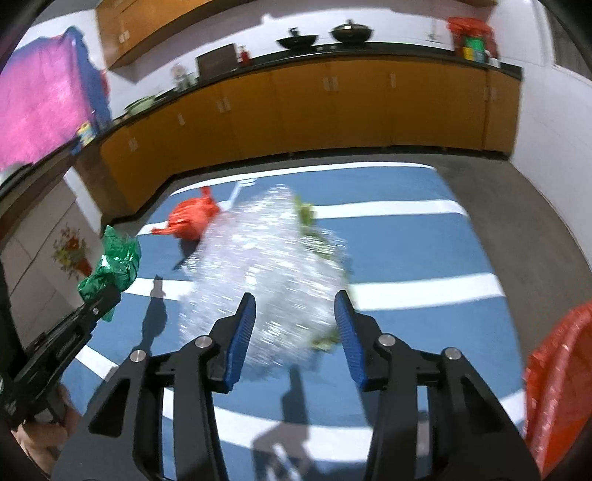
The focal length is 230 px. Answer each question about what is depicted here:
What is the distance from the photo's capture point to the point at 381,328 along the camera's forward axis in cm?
16.9

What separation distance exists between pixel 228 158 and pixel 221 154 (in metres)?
0.062

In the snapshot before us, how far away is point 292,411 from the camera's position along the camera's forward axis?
13.2cm

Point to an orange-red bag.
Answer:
[558,384]

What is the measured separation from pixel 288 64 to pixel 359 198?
52.58 inches

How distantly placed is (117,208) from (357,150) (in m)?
1.979

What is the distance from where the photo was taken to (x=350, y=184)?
0.337m

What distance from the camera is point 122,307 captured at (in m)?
0.235

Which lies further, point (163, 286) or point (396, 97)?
point (396, 97)

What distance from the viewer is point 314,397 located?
13.9 centimetres

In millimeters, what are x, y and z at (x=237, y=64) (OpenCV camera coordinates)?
(-509, -1530, 1495)

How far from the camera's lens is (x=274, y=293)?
6.40 inches

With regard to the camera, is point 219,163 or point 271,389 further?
point 219,163

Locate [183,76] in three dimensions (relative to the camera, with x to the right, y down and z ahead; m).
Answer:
(-1.007, -1.469, 1.463)

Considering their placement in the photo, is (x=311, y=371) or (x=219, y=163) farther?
(x=219, y=163)

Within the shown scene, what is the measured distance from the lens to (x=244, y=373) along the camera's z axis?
16.1 cm

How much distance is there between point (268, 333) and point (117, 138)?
1.851 m

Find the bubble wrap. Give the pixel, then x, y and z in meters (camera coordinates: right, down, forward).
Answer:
[259,266], at (-0.029, 0.020, 0.177)

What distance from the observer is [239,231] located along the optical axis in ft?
0.722

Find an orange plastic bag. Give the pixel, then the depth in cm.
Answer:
[192, 218], 26.2 cm
